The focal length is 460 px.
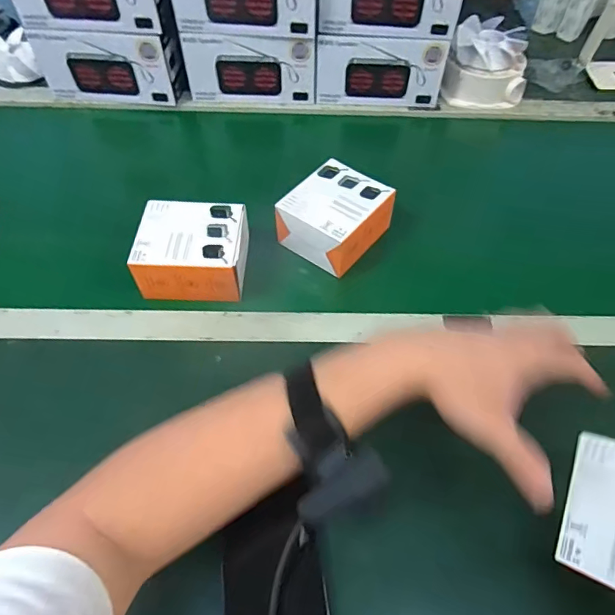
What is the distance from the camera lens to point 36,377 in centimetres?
46.9

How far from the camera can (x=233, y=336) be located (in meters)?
0.501

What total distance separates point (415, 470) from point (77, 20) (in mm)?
720

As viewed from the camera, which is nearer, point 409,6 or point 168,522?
point 168,522

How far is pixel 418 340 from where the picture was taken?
12.90 inches

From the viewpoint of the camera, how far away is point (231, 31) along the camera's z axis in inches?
26.14

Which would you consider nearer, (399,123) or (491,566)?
(491,566)

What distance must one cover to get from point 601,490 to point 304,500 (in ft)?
0.697

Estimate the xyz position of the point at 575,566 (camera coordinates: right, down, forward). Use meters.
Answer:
(0.193, 0.187, 0.316)

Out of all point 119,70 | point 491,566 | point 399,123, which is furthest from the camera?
point 399,123

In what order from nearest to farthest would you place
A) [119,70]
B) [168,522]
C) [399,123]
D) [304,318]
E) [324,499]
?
[168,522], [324,499], [304,318], [119,70], [399,123]

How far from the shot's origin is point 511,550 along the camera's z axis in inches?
14.14

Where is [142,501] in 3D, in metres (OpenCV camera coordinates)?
(-0.103, 0.122, 0.285)

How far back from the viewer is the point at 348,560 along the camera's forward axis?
14.36 inches

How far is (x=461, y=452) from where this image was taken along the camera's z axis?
0.393m

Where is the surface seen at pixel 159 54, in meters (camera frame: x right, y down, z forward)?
(-0.208, -0.356, 0.677)

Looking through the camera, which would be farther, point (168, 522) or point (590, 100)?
point (590, 100)

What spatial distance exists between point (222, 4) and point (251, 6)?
0.038m

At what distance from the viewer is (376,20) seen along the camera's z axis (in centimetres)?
64.7

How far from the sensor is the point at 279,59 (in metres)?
0.691

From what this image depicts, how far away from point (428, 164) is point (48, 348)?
0.680m

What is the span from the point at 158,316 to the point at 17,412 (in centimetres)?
16.1

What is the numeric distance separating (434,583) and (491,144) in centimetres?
70.4
